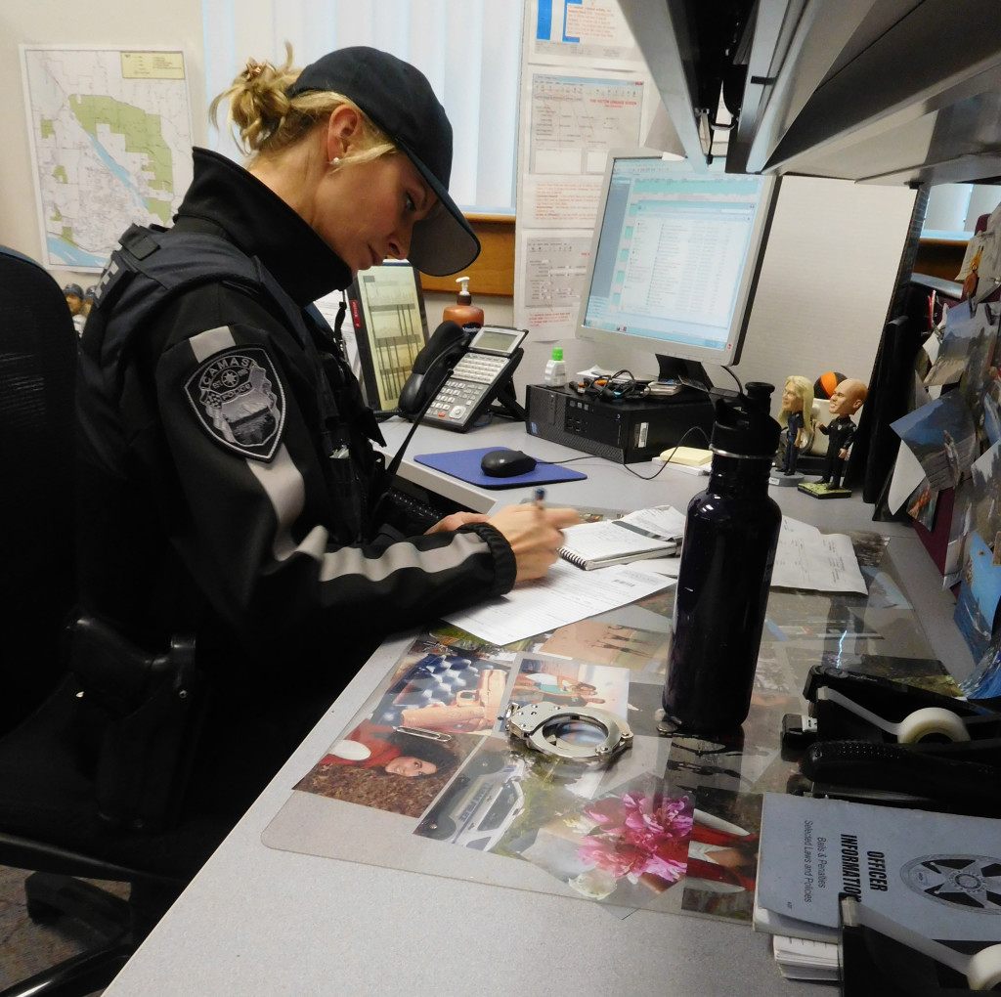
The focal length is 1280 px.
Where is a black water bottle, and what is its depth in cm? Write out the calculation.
Location: (723, 574)
Edges: (700, 733), (754, 384)
Size in pixels = √((754 - 700)² + (733 - 384)²) = 353 px
True size ≈ 28.9 cm
Distance = focal length · true size / size in pixels = 1280 · 28.9 / 353 = 104.8 cm
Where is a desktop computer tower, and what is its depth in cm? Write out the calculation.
Location: (617, 422)
Edges: (529, 418), (711, 426)
Size in pixels = √((711 - 529)² + (426 - 418)²) = 182 px
True size ≈ 26.5 cm
Distance = focal length · true size / size in pixels = 1280 · 26.5 / 182 = 186.4 cm
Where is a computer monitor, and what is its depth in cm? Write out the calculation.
Location: (674, 259)
Edges: (661, 377), (689, 163)
Size in pixels = √((689 - 661)² + (377 - 163)²) = 216 px
True size ≈ 31.8 cm
Distance = focal length · true size / size in pixels = 1280 · 31.8 / 216 = 188.4 cm
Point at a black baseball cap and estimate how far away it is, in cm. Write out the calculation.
Location: (410, 135)
Edges: (351, 47), (467, 265)
Size in pixels = √((467 - 351)² + (265 - 47)²) = 247 px
True size ≈ 27.4 cm
Distance = focal length · true size / size in pixels = 1280 · 27.4 / 247 = 142.0 cm
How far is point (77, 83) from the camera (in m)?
2.465
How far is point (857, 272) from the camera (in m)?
1.905
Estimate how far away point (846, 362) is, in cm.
193.9
